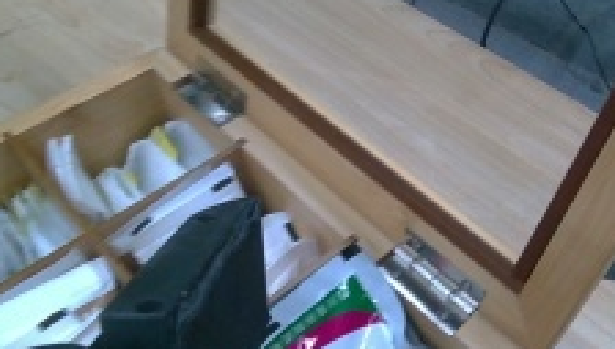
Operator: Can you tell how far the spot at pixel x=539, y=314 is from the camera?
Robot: 185 mm
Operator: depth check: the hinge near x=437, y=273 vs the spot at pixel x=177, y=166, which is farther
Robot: the spot at pixel x=177, y=166
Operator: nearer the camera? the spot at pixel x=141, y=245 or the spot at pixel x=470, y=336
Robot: the spot at pixel x=470, y=336
